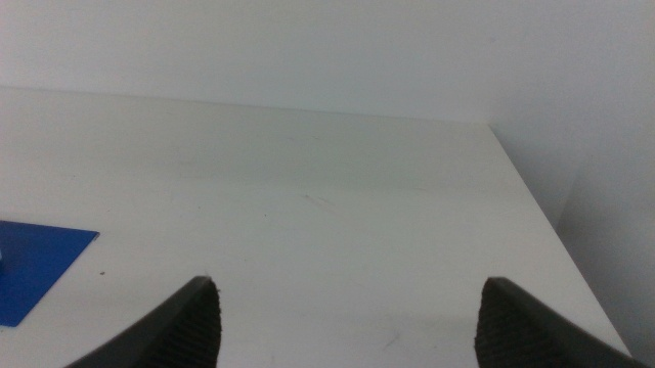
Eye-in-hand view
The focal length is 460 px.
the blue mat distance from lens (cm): 35.7
